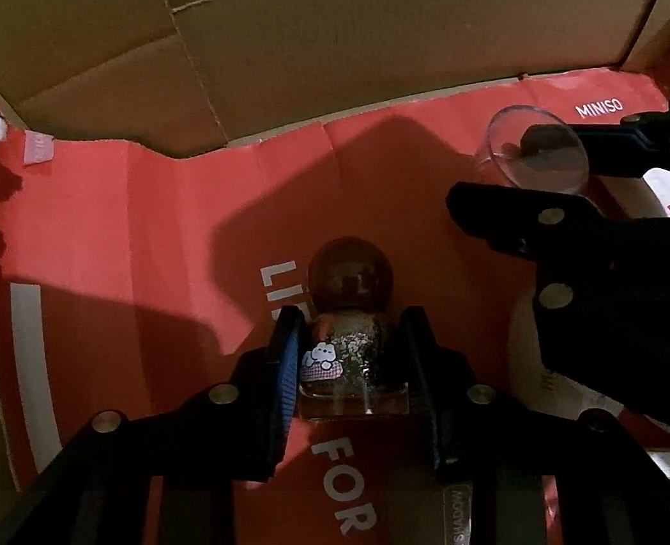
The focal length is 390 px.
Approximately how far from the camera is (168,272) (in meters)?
0.127

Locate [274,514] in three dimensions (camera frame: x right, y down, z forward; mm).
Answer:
(-20, 80, 111)

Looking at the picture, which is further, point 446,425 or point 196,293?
point 196,293

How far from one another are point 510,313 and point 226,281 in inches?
3.90

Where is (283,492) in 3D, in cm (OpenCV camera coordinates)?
(-1.7, 7.2, 11.4)

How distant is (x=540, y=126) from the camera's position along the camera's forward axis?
11.3 cm

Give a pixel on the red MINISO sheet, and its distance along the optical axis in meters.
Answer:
[130,258], 0.118 meters

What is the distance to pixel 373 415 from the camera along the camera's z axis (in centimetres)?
9.9

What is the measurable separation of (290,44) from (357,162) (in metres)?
0.052

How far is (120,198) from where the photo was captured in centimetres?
12.0

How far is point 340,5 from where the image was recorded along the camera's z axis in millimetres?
103

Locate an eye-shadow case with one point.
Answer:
(435, 533)

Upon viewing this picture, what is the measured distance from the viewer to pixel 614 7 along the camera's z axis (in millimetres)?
115

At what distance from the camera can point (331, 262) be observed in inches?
4.63

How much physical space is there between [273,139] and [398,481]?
13.2 cm

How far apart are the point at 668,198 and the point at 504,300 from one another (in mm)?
113

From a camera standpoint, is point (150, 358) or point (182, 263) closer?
point (150, 358)

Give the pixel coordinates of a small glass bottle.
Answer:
[350,354]

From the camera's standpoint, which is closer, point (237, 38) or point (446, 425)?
point (446, 425)

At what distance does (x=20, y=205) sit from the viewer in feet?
0.312
